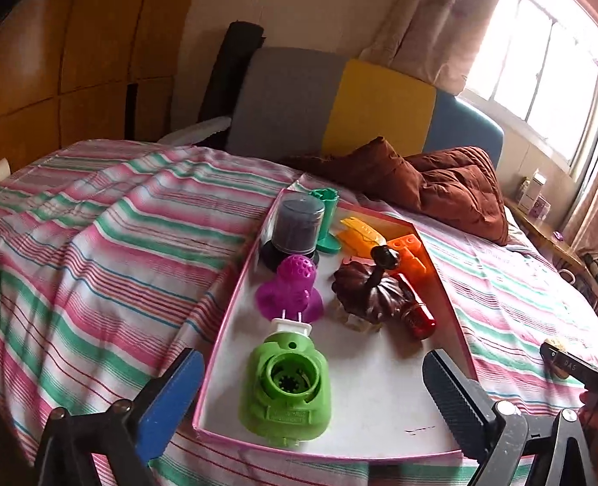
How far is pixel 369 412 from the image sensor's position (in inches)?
5.81

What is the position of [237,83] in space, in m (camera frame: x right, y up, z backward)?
(-0.261, 0.675, -0.949)

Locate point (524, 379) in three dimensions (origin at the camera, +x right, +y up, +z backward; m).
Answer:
(0.256, -0.146, -0.186)

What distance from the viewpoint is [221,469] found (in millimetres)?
101

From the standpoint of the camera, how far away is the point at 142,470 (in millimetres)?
36

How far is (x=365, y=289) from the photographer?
0.651 feet

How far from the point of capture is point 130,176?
1.206ft

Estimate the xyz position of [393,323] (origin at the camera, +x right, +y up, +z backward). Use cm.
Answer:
(8.6, -7.2, -22.2)

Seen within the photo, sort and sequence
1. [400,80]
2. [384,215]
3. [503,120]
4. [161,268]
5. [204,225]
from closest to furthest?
[161,268], [204,225], [384,215], [400,80], [503,120]

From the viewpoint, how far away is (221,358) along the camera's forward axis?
0.534 feet

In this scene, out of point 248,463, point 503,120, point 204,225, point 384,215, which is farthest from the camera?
point 503,120

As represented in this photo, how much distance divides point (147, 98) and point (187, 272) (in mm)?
1218

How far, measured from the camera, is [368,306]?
0.623ft

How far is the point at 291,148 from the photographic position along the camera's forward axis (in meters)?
0.986

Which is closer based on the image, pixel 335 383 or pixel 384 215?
pixel 335 383

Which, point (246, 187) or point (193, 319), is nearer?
point (193, 319)

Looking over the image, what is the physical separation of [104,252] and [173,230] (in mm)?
86

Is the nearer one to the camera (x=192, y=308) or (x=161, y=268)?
(x=192, y=308)

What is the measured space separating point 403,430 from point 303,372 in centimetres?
8.9

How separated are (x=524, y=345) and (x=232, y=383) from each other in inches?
14.27

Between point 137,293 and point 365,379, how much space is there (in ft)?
0.656

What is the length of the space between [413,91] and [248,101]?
25.38 inches

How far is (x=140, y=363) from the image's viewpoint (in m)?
0.145
